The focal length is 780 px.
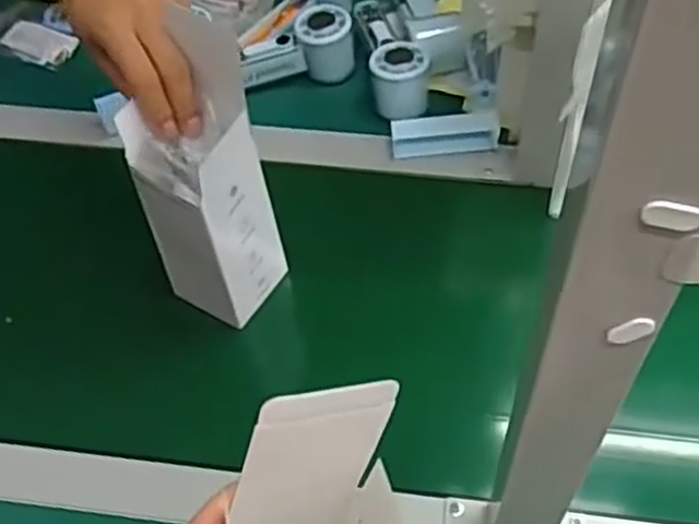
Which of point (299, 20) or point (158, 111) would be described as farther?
point (299, 20)

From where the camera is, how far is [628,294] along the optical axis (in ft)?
0.850

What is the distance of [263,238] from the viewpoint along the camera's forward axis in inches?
24.51

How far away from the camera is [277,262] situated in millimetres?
655

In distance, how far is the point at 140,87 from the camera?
0.534m

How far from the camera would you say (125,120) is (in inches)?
21.09

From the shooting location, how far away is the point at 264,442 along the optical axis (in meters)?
0.348

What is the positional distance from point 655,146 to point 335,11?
2.048ft

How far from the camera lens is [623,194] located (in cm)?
21.8

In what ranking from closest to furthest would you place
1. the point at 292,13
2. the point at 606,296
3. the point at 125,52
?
1. the point at 606,296
2. the point at 125,52
3. the point at 292,13

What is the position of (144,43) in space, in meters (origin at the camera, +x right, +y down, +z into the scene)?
(-0.136, -0.146, 0.528)

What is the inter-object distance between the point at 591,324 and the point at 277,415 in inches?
5.58

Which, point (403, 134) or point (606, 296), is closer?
point (606, 296)

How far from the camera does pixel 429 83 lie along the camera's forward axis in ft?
2.483

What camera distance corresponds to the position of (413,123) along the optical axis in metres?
0.734

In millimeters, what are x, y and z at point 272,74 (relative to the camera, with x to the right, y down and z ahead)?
(-78, -191, 801)

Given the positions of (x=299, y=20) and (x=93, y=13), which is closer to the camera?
(x=93, y=13)

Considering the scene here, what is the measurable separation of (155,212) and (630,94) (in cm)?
45.5

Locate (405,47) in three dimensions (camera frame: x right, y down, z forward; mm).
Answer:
(54, -206, 745)

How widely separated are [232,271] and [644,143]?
0.436 m

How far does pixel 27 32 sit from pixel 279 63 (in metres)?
0.294

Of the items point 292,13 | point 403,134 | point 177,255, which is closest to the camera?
point 177,255

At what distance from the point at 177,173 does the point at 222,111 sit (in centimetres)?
5.9
